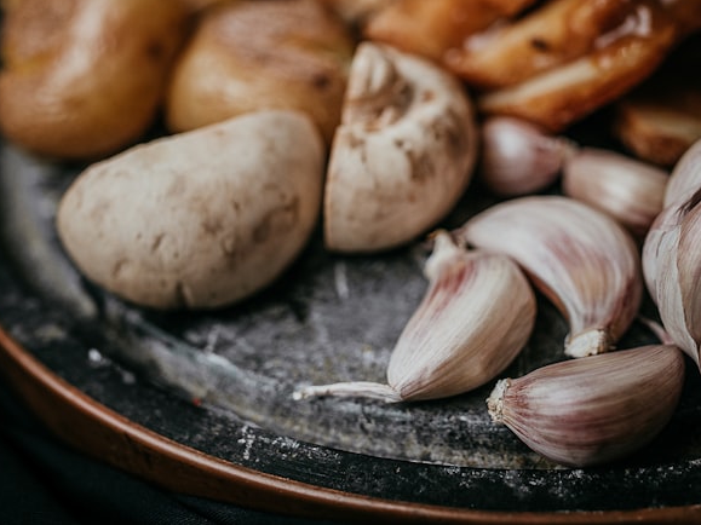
Input: Find the depth of the brown potato at (196, 212).
Output: The brown potato at (196, 212) sits 9.7 in from the camera.
Input: Find the depth of the surface at (231, 205).
Output: From where the picture was taken, the surface at (231, 205) is about 9.8 in away.
Input: Compute the depth of the surface at (373, 401) in camera coordinates.
Output: From the viewpoint of this photo, the surface at (373, 401) is 9.3 in away.
Input: what is distance of the surface at (522, 94) to the camera
Output: From the viewpoint of this photo, the surface at (522, 94) is 11.2 in away.
Input: How much distance separates the camera from the surface at (86, 313)?
Output: The surface at (86, 313) appears at a camera distance of 10.5 in.
Input: In the actual world, the surface at (231, 205) is how far from the brown potato at (196, 212)?
Output: The real-world distance between the surface at (231, 205) and the brown potato at (196, 212) is approximately 0.3 in.
